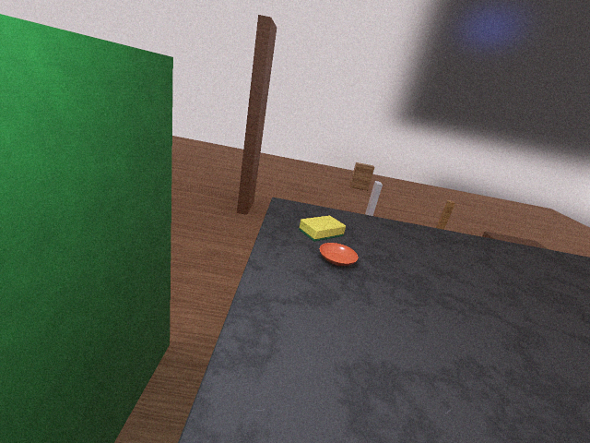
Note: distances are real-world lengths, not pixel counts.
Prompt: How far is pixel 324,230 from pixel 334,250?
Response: 68 mm

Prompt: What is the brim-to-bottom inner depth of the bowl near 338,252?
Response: 17 mm

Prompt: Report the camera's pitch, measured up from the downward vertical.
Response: 66 deg

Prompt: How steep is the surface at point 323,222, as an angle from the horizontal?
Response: 0 deg

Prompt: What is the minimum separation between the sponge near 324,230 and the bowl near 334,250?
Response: 47 mm

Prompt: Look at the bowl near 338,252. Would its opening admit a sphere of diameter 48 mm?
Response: yes

